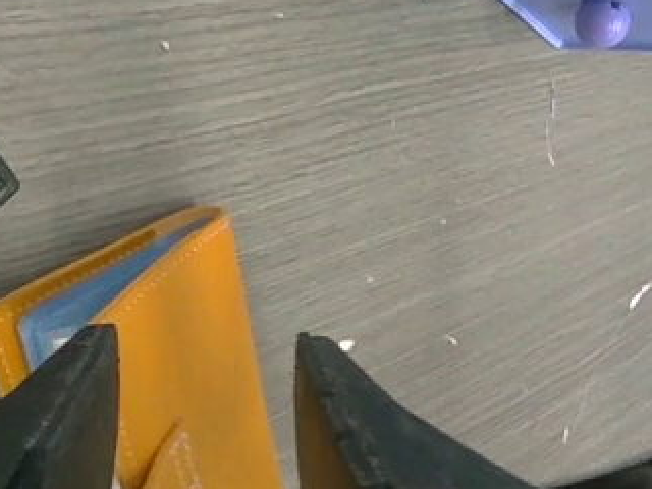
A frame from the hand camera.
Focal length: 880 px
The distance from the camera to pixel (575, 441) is 46.4 centimetres.
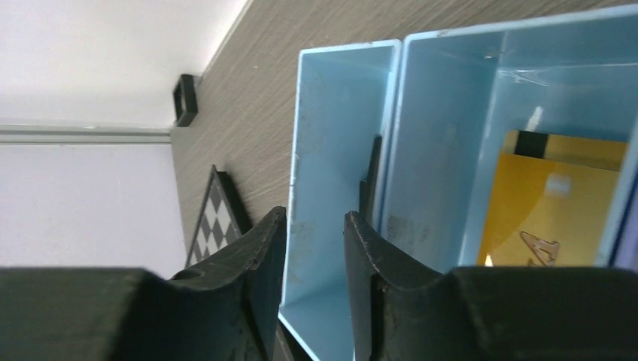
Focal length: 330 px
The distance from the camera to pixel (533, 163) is 14.6 centimetres.
